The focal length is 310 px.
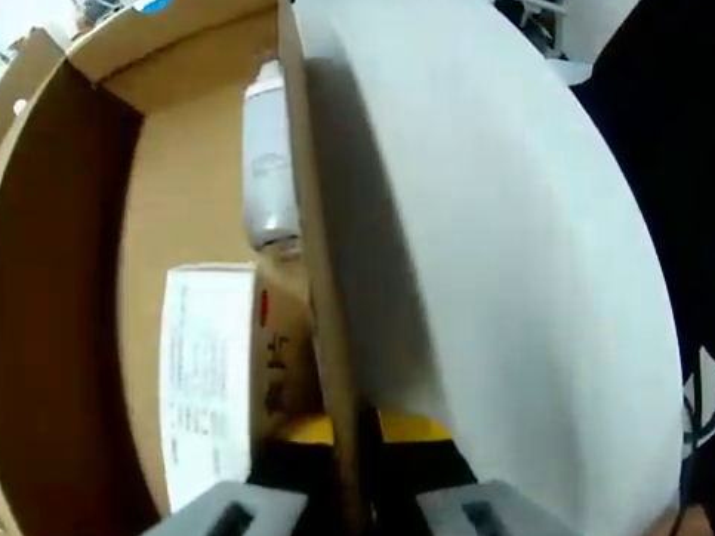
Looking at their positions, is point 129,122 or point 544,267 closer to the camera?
point 544,267

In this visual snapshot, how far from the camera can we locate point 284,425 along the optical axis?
86 millimetres

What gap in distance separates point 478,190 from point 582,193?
0.073m

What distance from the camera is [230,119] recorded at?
0.552 feet

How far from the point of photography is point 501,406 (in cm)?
12.3

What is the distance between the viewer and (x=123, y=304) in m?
0.141

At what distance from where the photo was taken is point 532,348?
0.129 m

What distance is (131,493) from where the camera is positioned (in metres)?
0.111

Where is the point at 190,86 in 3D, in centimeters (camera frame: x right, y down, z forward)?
(-11.9, -13.1, 17.3)

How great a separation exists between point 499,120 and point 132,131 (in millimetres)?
259

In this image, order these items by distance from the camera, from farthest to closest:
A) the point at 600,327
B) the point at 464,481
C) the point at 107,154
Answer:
the point at 107,154 > the point at 600,327 > the point at 464,481

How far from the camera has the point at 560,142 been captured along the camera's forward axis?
158 millimetres

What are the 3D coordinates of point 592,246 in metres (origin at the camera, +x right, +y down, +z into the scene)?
(0.133, -0.013, 0.140)

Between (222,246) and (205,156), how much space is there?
0.207 feet

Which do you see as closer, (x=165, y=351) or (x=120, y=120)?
(x=165, y=351)

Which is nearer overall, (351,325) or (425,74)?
(351,325)

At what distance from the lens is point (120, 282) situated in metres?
0.145

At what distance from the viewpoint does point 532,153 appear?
0.156 m

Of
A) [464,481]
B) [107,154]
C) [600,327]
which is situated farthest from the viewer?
[107,154]

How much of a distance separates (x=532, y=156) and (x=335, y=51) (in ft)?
0.490

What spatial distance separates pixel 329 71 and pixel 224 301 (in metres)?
0.171

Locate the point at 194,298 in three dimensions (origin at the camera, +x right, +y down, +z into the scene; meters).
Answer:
(-0.044, 0.008, 0.075)

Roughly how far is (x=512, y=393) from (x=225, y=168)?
189 millimetres
